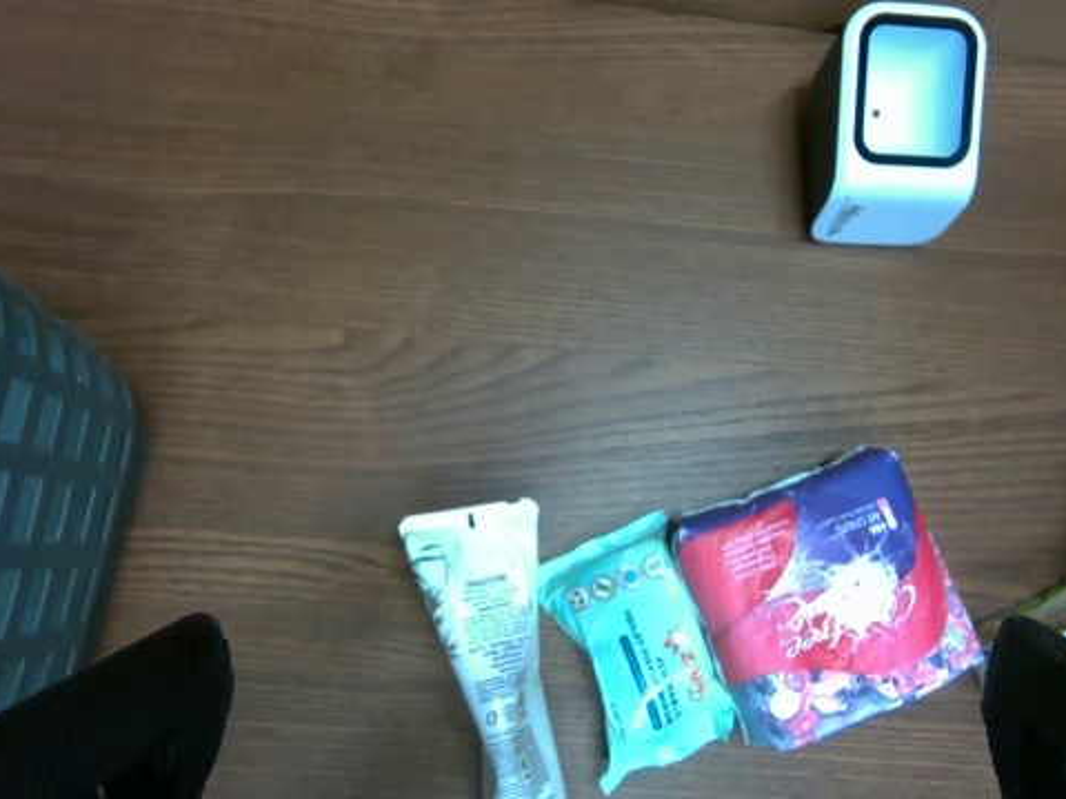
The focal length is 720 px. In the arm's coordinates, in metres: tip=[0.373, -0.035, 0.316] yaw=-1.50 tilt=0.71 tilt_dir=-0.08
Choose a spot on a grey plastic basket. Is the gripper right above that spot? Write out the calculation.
Grey plastic basket: at (12, 444)
Spot straight below the gripper: (522, 599)
Error right in the picture ≈ -0.205 m
Error up in the picture ≈ 0.060 m
Picture right, in the arm's axes = (cos(yaw), sin(yaw)) = (cos(-1.50), sin(-1.50)) = (0.071, -0.997)
Picture up, in the arm's axes = (-sin(yaw), cos(yaw)) = (0.997, 0.071)
Move = error right × picture right + error up × picture up = -0.205 × (0.071, -0.997) + 0.060 × (0.997, 0.071) = (0.045, 0.209) m
Goal = tip + move = (0.373, -0.035) + (0.045, 0.209) = (0.418, 0.174) m
Distance to move = √(0.045² + 0.209²) = 0.214 m
Lined up (within 0.02 m)? 0.214 ≥ 0.02, so no
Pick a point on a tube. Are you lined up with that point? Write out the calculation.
Tube: at (471, 544)
Spot straight below the gripper: (522, 599)
Error right in the picture ≈ -0.027 m
Error up in the picture ≈ 0.028 m
Picture right, in the arm's axes = (cos(yaw), sin(yaw)) = (cos(-1.50), sin(-1.50)) = (0.071, -0.997)
Picture up, in the arm's axes = (-sin(yaw), cos(yaw)) = (0.997, 0.071)
Move = error right × picture right + error up × picture up = -0.027 × (0.071, -0.997) + 0.028 × (0.997, 0.071) = (0.026, 0.029) m
Goal = tip + move = (0.373, -0.035) + (0.026, 0.029) = (0.399, -0.006) m
Distance to move = √(0.026² + 0.029²) = 0.039 m
Lined up (within 0.02 m)? 0.039 ≥ 0.02, so no
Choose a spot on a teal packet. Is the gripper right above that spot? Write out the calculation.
Teal packet: at (616, 595)
Spot straight below the gripper: (522, 599)
Error right in the picture ≈ 0.049 m
Error up in the picture ≈ 0.003 m
Picture right, in the arm's axes = (cos(yaw), sin(yaw)) = (cos(-1.50), sin(-1.50)) = (0.071, -0.997)
Picture up, in the arm's axes = (-sin(yaw), cos(yaw)) = (0.997, 0.071)
Move = error right × picture right + error up × picture up = 0.049 × (0.071, -0.997) + 0.003 × (0.997, 0.071) = (0.006, -0.049) m
Goal = tip + move = (0.373, -0.035) + (0.006, -0.049) = (0.379, -0.084) m
Distance to move = √(0.006² + (-0.049)²) = 0.049 m
Lined up (within 0.02 m)? 0.049 ≥ 0.02, so no
